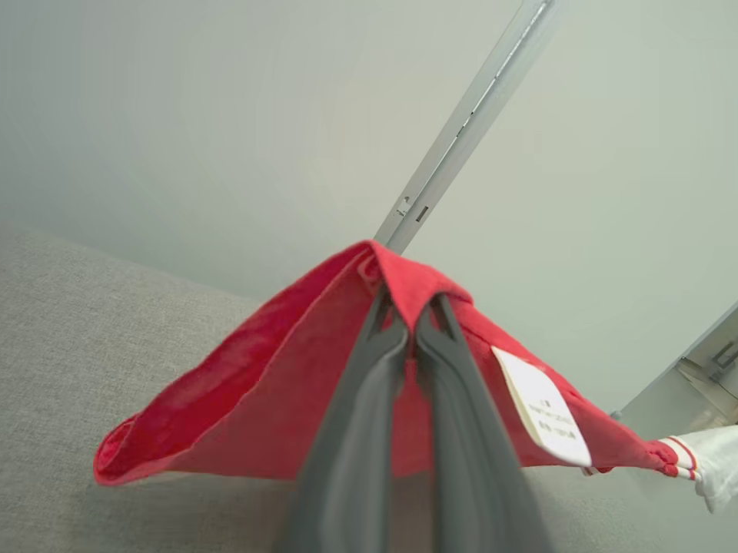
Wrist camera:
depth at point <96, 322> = 0.300 metres
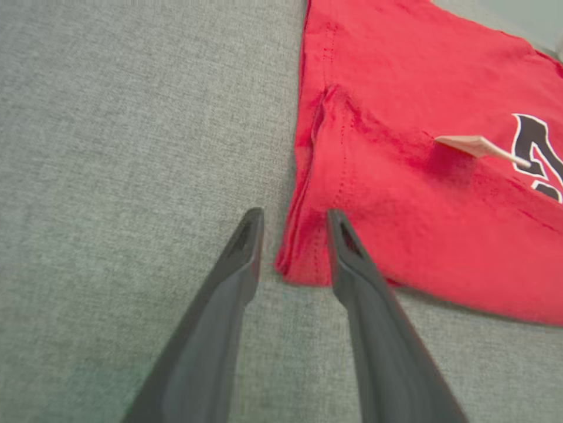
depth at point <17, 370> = 0.084 metres
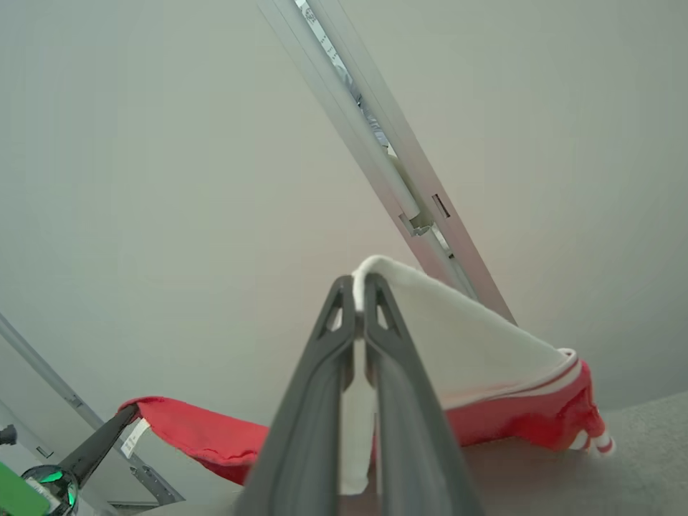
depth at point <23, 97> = 0.578 metres
